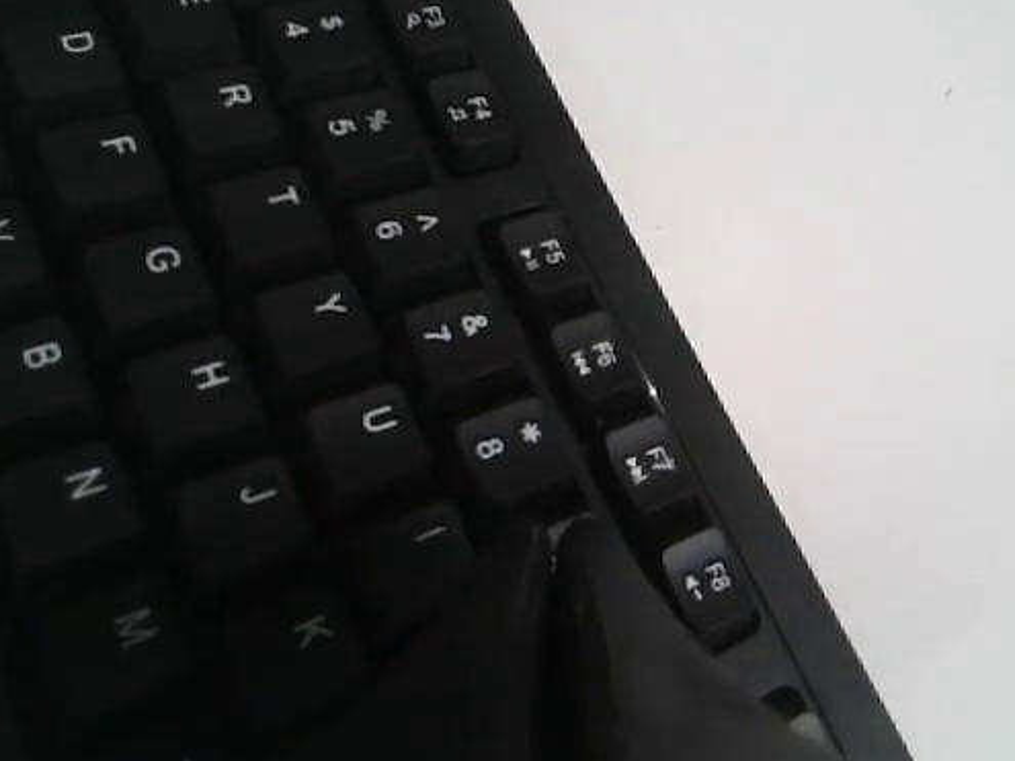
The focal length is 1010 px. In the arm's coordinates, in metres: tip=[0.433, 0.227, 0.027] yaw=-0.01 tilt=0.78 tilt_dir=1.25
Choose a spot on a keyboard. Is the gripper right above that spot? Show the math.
Keyboard: at (275, 296)
Spot straight below the gripper: (507, 662)
Offset right in the picture: about -0.035 m
Offset up in the picture: about 0.050 m
Picture right, in the arm's axes = (cos(yaw), sin(yaw)) = (cos(-0.01), sin(-0.01)) = (1.000, -0.010)
Picture up, in the arm's axes = (-sin(yaw), cos(yaw)) = (0.010, 1.000)
Move = offset right * picture right + offset up * picture up = -0.035 * (1.000, -0.010) + 0.050 * (0.010, 1.000) = (-0.035, 0.050) m
New position = tip + move = (0.433, 0.227) + (-0.035, 0.050) = (0.398, 0.277) m
Distance to move = sqrt((-0.035)^2 + 0.050^2) = 0.061 m
Lined up (within 0.02 m)? 0.061 >= 0.02, so no
